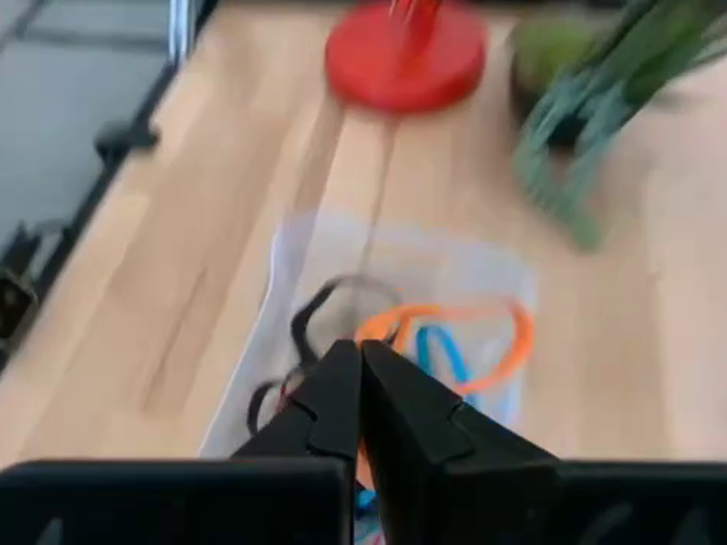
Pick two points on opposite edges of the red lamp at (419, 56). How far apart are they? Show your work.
Actual size ≈ 13.7 cm
Edges: (326, 56), (485, 56)
Size in the image = 485 - 326 = 159 px
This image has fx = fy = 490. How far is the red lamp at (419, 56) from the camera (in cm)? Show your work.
Depth = focal length × actual size / size in the image = 490 × 13.7 / 159 = 42.2 cm
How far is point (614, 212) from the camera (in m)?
0.349
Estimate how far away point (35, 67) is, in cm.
194.6
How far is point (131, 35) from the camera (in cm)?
199.8
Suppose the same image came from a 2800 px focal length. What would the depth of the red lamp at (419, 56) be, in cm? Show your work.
Depth = focal length × actual size / size in the image = 2800 × 13.7 / 159 = 241.3 cm
